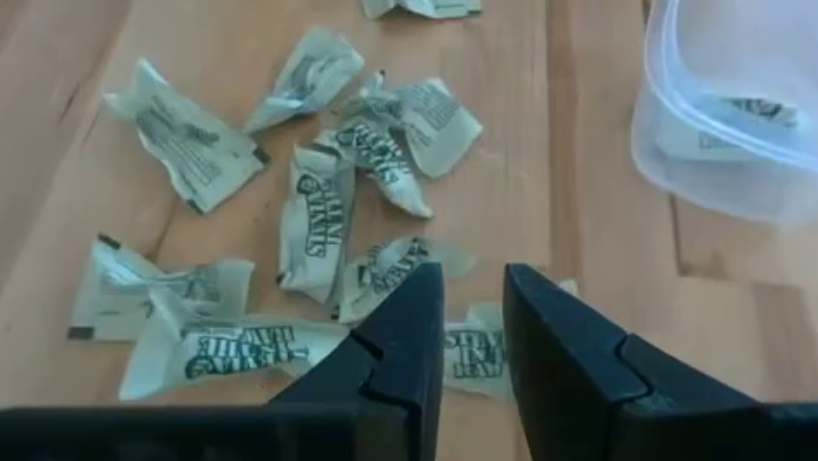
> check: width of the loose sachets < 0.9 centimetres?
(A) No
(B) Yes
(A) No
> What is the length of the loose sachets at its widest or tallest, whichever is longer?
(A) 4.8 centimetres
(B) 8.0 centimetres
(A) 4.8 centimetres
